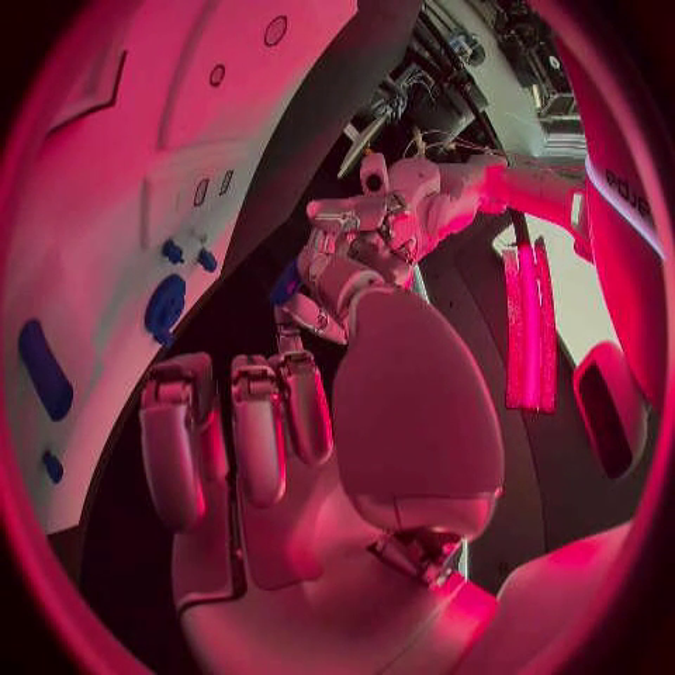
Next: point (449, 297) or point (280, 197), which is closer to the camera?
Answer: Point (280, 197).
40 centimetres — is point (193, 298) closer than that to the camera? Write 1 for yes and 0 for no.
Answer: 1
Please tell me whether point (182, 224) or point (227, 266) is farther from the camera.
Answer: Point (227, 266).
